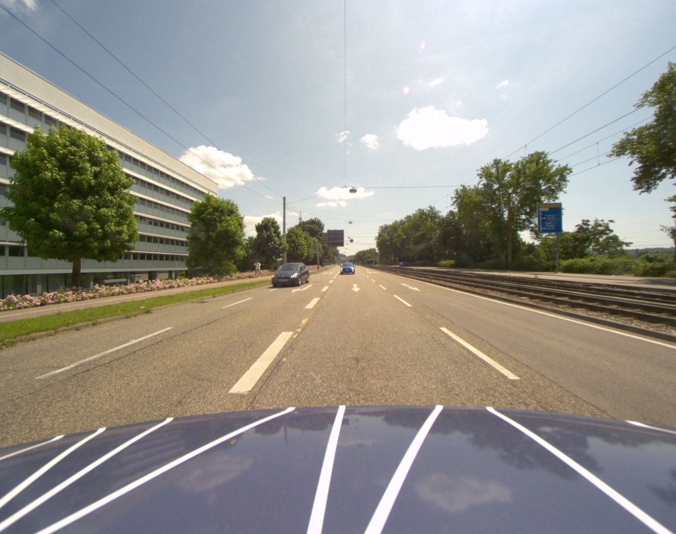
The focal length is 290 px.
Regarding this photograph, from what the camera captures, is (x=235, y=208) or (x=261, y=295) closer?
(x=261, y=295)

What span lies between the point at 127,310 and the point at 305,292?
312 inches

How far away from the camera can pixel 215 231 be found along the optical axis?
2536 cm

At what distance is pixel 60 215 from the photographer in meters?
12.5

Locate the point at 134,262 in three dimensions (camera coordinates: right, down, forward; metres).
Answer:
(-36.15, -0.83, 51.71)

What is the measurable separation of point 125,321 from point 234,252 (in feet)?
55.8

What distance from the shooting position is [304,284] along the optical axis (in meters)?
21.6

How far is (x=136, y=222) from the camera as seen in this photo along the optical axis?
16.0m

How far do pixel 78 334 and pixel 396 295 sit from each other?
1111 centimetres

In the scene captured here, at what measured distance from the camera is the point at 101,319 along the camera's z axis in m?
8.62

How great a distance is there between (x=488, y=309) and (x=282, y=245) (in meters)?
31.5

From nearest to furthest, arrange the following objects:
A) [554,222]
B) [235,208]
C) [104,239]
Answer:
[104,239] < [235,208] < [554,222]

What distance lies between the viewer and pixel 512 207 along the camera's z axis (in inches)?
1643

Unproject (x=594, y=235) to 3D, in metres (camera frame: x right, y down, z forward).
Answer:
(34.35, -4.23, 37.77)

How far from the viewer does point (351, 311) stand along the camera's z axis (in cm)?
939

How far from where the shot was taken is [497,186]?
44.3 m

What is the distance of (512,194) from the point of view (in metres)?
41.6

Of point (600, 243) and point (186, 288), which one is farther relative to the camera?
point (600, 243)

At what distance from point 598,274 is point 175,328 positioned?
3430 cm

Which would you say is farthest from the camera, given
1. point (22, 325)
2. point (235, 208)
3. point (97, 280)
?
point (97, 280)

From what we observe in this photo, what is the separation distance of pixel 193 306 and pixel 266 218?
26791 mm

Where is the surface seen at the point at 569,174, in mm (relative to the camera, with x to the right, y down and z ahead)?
(30884, -12301, 37592)

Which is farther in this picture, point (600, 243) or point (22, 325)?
point (600, 243)
